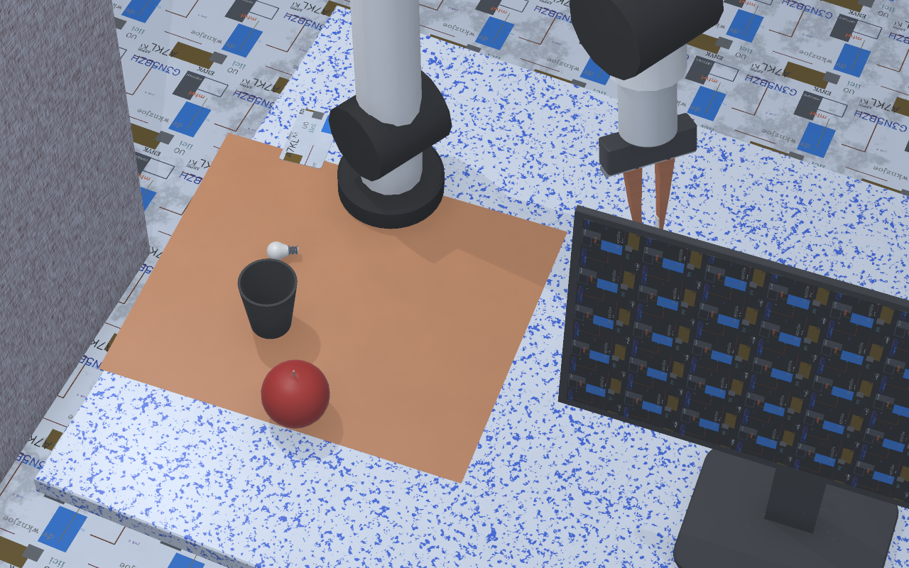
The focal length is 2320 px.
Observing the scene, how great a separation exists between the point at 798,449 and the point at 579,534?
0.279 metres

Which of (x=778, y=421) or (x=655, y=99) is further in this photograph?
(x=778, y=421)

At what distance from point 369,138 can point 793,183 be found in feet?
1.777

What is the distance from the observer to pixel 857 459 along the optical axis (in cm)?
236.7

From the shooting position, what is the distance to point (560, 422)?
8.581ft

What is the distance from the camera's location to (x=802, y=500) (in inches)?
97.62

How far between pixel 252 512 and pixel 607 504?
39.0 cm

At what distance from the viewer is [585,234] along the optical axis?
7.331 ft

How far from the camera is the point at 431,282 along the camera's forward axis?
2.730 meters

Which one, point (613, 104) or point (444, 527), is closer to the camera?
point (444, 527)

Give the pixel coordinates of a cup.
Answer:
(268,296)

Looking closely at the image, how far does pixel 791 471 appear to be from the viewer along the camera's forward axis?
2.427 metres

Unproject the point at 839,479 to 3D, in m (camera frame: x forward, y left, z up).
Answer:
(2.407, -0.399, -0.203)

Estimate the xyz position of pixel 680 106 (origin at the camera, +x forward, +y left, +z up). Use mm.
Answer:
(3865, -377, 295)

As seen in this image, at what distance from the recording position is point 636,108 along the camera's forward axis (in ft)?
7.284

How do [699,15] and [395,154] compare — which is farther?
[395,154]

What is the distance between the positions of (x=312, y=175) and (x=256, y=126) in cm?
102.5

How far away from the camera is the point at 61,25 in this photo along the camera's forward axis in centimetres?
308.0
